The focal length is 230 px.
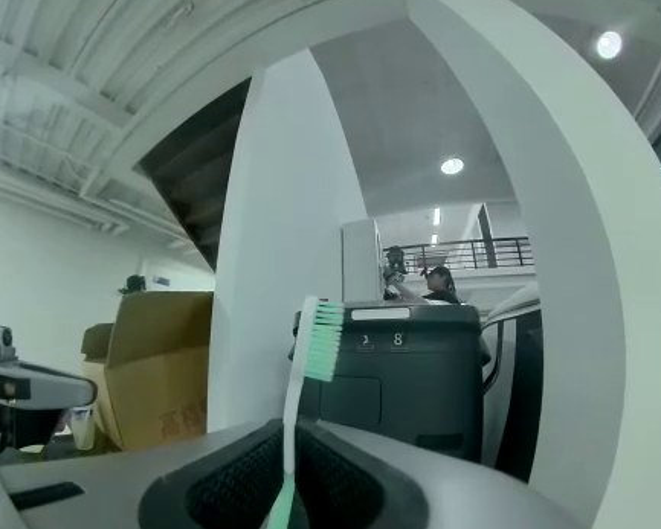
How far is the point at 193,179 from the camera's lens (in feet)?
5.835

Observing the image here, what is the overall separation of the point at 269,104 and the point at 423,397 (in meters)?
1.355

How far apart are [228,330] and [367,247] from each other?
1346 mm

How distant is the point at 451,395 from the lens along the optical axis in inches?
17.85

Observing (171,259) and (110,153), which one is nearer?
(110,153)

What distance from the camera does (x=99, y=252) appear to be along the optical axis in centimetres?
205.3

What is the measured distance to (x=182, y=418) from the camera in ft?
1.887

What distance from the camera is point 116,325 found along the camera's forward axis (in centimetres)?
40.6

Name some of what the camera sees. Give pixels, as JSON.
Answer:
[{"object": "toothbrush", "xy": [290, 436]}]

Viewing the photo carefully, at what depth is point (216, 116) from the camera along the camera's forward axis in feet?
4.562

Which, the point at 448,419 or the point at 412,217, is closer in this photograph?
the point at 448,419

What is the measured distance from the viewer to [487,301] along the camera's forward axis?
4.827 meters

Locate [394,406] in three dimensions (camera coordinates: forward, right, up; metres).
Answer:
(0.470, 0.159, -0.323)

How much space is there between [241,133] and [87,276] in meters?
2.752

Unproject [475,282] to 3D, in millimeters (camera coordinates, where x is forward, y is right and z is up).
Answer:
(5016, 3378, -339)

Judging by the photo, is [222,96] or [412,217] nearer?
[222,96]

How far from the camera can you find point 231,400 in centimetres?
56.0

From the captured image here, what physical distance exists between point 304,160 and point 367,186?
4613 millimetres
